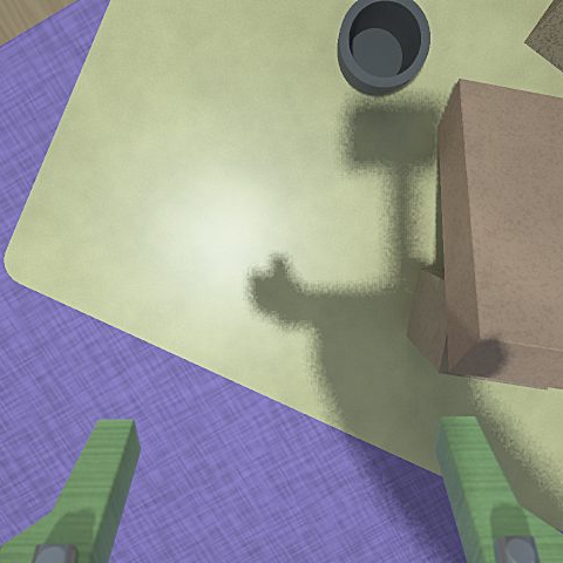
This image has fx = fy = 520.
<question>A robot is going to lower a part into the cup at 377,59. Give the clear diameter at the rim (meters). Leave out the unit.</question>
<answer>0.037</answer>
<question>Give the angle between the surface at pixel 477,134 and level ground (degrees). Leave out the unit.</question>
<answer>41</answer>
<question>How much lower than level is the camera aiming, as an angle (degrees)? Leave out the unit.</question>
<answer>82</answer>
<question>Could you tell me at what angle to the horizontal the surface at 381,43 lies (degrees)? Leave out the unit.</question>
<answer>0</answer>
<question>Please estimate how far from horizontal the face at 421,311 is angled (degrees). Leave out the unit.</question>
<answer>90</answer>
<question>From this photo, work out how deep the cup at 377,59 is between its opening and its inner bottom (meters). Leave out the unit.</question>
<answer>0.033</answer>
